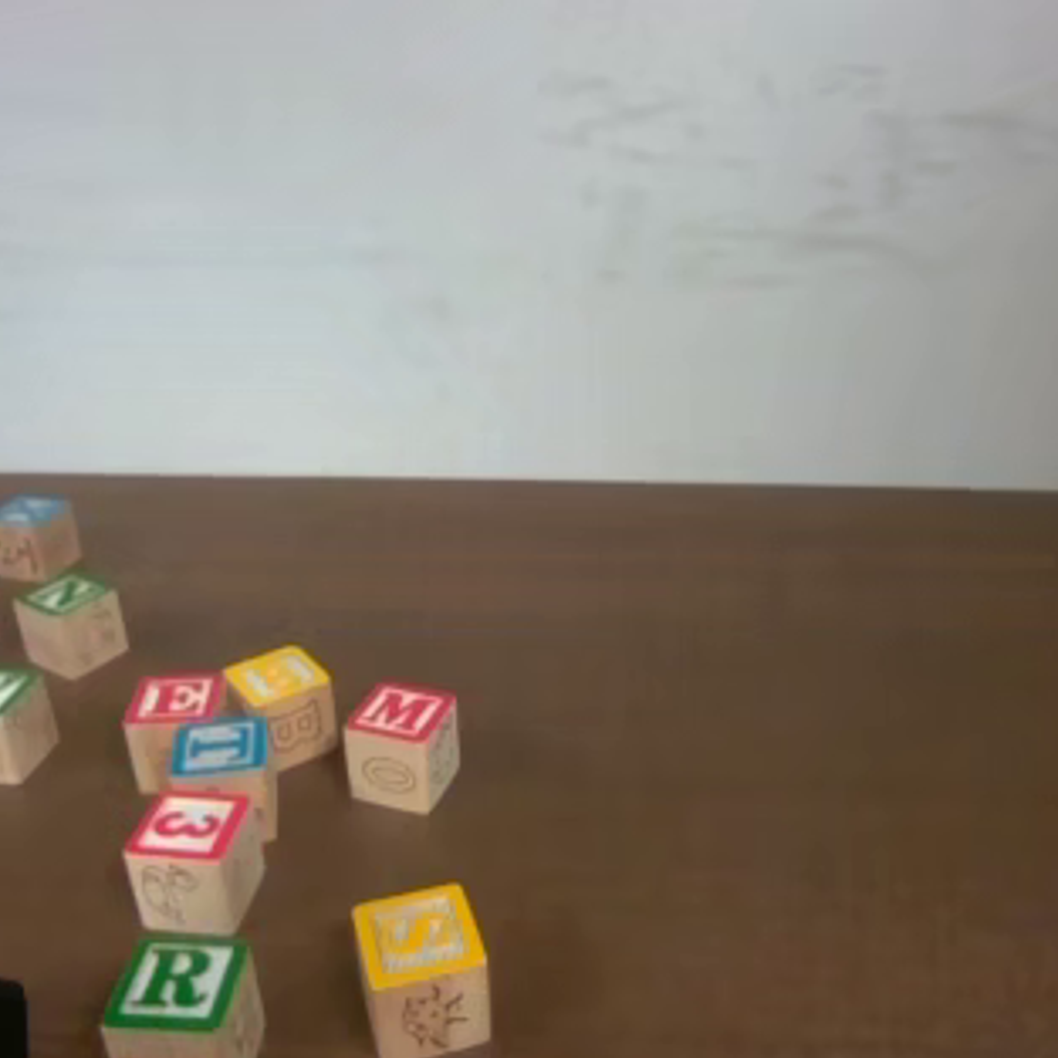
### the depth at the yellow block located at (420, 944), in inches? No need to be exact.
11

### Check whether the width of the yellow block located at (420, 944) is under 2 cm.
No

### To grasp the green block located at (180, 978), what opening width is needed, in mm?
30

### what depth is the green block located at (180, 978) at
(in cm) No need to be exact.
28

